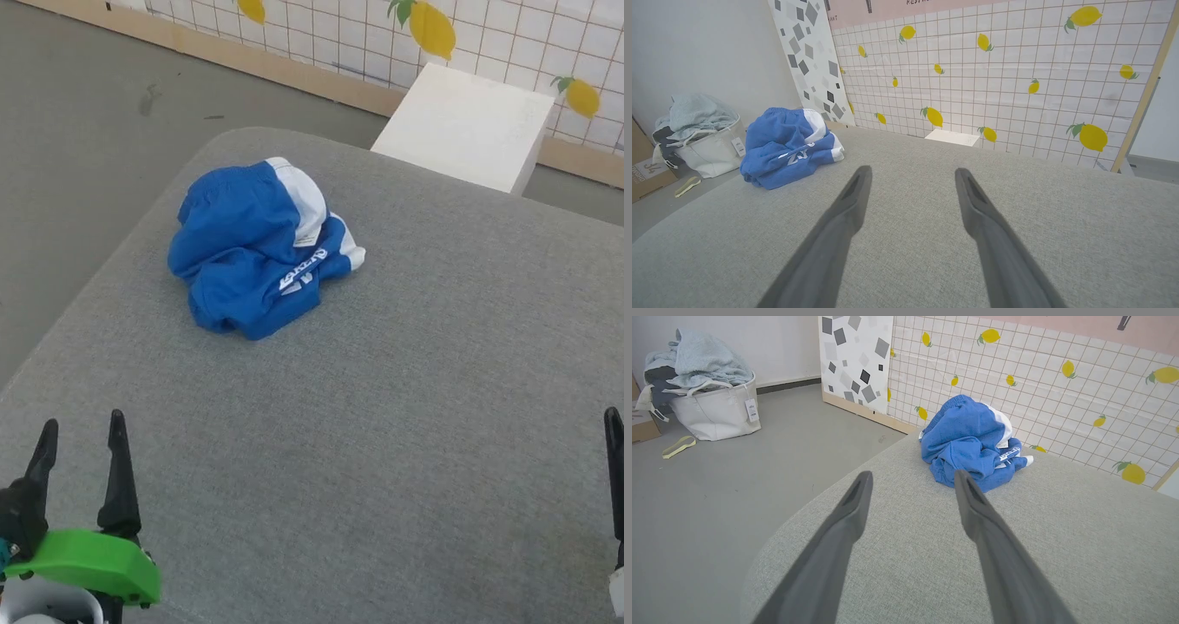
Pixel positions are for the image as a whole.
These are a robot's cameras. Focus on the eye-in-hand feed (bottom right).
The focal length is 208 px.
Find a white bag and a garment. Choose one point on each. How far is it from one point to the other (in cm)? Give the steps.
White bag: at (713, 408), depth ~ 93.6 cm
Garment: at (972, 441), depth ~ 31.3 cm
Gap in the image plane ~ 101.8 cm
Depth gap = 93.6 - 31.3 = 62.3 cm
Total distance = sqrt(gap in the image plane**2 + depth gap**2) = sqrt(101.8**2 + 62.3**2) = 119.4 cm
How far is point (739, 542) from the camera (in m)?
0.61
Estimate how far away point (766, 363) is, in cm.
124.3
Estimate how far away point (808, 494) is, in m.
0.80
